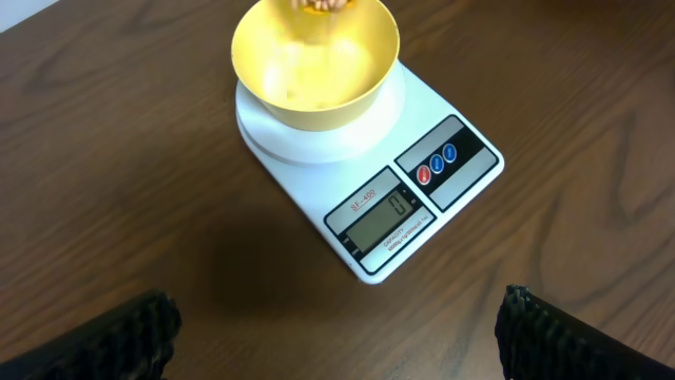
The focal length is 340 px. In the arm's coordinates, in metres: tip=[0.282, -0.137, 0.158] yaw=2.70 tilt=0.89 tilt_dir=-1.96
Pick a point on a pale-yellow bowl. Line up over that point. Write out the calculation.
Pale-yellow bowl: at (314, 59)
Going straight down, the gripper lands at: (351, 333)
Error right in the image ≈ -0.029 m
Error up in the image ≈ 0.211 m
Image right, in the arm's axes = (cos(yaw), sin(yaw)) = (cos(2.70), sin(2.70)) = (-0.904, 0.427)
Image up, in the arm's axes = (-sin(yaw), cos(yaw)) = (-0.427, -0.904)
Move = error right · image right + error up · image up = -0.029 · (-0.904, 0.427) + 0.211 · (-0.427, -0.904) = (-0.064, -0.203) m
Target = tip + move = (0.282, -0.137) + (-0.064, -0.203) = (0.218, -0.340) m
Distance to move = √((-0.064)² + (-0.203)²) = 0.213 m
Lined up before moving (within 0.02 m)? 0.213 ≥ 0.02, so no
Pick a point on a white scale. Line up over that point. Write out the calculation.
White scale: at (381, 175)
Going straight down, the gripper lands at: (351, 333)
Error right in the image ≈ 0.024 m
Error up in the image ≈ 0.113 m
Image right, in the arm's axes = (cos(yaw), sin(yaw)) = (cos(2.70), sin(2.70)) = (-0.904, 0.427)
Image up, in the arm's axes = (-sin(yaw), cos(yaw)) = (-0.427, -0.904)
Move = error right · image right + error up · image up = 0.024 · (-0.904, 0.427) + 0.113 · (-0.427, -0.904) = (-0.070, -0.092) m
Target = tip + move = (0.282, -0.137) + (-0.070, -0.092) = (0.212, -0.229) m
Distance to move = √((-0.070)² + (-0.092)²) = 0.116 m
Lined up before moving (within 0.02 m)? 0.116 ≥ 0.02, so no
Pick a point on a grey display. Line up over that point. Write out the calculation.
Grey display: at (392, 210)
Going straight down, the gripper lands at: (351, 333)
Error right in the image ≈ 0.032 m
Error up in the image ≈ 0.086 m
Image right, in the arm's axes = (cos(yaw), sin(yaw)) = (cos(2.70), sin(2.70)) = (-0.904, 0.427)
Image up, in the arm's axes = (-sin(yaw), cos(yaw)) = (-0.427, -0.904)
Move = error right · image right + error up · image up = 0.032 · (-0.904, 0.427) + 0.086 · (-0.427, -0.904) = (-0.066, -0.064) m
Target = tip + move = (0.282, -0.137) + (-0.066, -0.064) = (0.216, -0.201) m
Distance to move = √((-0.066)² + (-0.064)²) = 0.092 m
Lined up before moving (within 0.02 m)? 0.092 ≥ 0.02, so no
